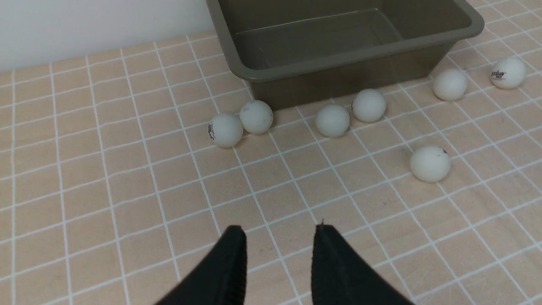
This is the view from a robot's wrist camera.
Query: Which is the more faraway one, the spot at pixel (69,141) or the spot at pixel (171,233)?
Result: spot at pixel (69,141)
Query: Which is the more faraway one, the spot at pixel (305,269) or the spot at pixel (287,134)?
Result: spot at pixel (287,134)
Query: Which is the more faraway one, the spot at pixel (496,284) or the spot at pixel (3,44)?
Result: spot at pixel (3,44)
Query: How far into the scene is the spot at pixel (194,192), counting from the camera, in cm? Digits only.
Result: 41.3
